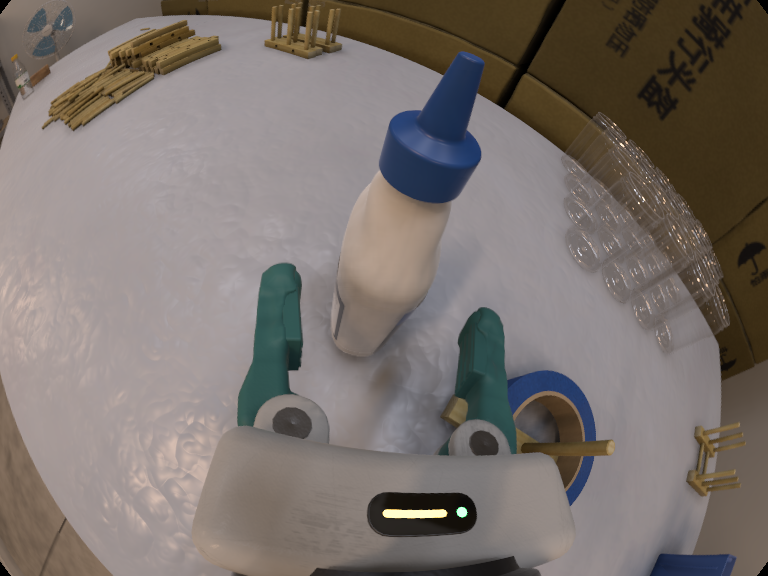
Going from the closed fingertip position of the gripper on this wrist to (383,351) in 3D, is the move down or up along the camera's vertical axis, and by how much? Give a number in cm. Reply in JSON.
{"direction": "down", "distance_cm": 3.7}

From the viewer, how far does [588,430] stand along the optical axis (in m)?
0.157

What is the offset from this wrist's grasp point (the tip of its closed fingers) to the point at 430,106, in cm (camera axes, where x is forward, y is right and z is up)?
(-5.9, 1.2, 5.6)

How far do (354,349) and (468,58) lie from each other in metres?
0.156

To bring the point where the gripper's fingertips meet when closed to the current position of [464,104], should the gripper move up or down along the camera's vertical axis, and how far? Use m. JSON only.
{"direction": "up", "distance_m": 0.054}

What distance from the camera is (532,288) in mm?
253

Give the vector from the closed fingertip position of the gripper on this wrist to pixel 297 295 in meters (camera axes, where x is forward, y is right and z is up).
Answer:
(-0.023, -0.032, 0.005)

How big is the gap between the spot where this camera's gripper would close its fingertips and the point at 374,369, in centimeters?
8.2

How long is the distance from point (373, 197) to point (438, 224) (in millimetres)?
24

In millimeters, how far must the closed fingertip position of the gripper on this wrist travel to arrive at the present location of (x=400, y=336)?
86

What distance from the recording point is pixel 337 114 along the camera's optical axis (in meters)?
0.309

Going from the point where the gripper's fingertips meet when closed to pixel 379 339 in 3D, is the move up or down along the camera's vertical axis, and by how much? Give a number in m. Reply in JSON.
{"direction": "down", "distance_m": 0.019}

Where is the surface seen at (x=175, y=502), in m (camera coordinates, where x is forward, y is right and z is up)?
(0.114, -0.139, -0.143)

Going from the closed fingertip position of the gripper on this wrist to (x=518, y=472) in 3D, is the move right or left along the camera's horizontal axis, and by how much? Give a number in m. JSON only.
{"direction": "right", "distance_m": 0.027}

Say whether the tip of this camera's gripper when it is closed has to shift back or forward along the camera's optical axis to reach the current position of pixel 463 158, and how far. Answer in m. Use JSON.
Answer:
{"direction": "back", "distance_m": 0.053}

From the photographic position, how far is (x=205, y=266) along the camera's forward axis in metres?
0.191

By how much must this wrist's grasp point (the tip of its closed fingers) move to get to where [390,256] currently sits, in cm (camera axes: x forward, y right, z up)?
(-2.8, 0.1, 1.8)

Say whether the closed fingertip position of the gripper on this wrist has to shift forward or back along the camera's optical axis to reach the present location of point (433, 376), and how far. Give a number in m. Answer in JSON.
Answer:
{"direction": "forward", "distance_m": 0.072}

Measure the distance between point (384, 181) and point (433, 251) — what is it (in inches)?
1.18

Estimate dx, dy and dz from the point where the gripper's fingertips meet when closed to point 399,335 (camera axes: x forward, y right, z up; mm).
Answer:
(80, 10, -27)
